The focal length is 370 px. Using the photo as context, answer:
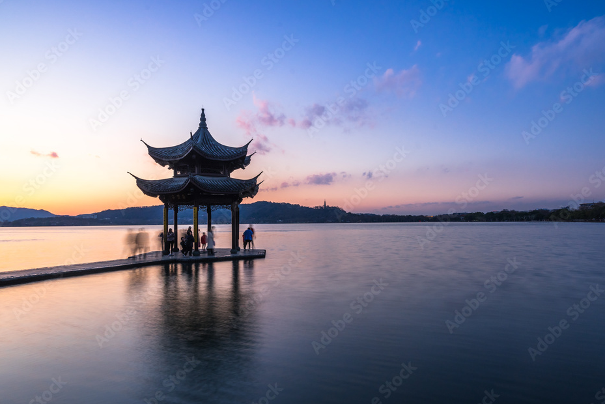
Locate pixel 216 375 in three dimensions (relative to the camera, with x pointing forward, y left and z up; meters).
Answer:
(6.11, 1.45, -2.91)

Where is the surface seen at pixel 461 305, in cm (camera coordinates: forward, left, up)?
(1217, -525, -342)

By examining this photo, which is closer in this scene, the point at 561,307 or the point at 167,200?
the point at 561,307

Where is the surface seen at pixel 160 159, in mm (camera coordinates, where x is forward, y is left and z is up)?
(22916, 8941, 2634)

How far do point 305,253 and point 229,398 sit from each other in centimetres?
2751

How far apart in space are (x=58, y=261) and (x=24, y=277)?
45.9 feet

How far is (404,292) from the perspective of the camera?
1459cm

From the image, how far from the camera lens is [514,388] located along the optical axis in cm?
594

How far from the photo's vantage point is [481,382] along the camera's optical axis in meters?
6.11

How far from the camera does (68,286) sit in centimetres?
1418

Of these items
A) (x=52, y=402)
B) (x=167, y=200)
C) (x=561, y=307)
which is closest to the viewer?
(x=52, y=402)

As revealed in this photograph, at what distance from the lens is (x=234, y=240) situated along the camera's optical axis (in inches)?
975

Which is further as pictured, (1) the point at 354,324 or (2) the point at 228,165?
(2) the point at 228,165

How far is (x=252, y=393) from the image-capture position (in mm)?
5580

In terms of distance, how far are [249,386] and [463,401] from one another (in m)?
3.26

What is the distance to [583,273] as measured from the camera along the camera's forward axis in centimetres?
2027

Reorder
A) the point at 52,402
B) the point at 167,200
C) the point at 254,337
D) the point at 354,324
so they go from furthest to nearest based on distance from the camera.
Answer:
the point at 167,200 > the point at 354,324 > the point at 254,337 > the point at 52,402

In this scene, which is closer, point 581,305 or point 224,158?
point 581,305

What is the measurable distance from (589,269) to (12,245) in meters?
64.0

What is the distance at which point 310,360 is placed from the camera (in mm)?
7048

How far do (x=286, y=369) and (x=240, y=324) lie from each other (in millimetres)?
2990

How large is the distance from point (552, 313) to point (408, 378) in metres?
7.66

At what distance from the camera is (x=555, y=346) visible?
26.9ft
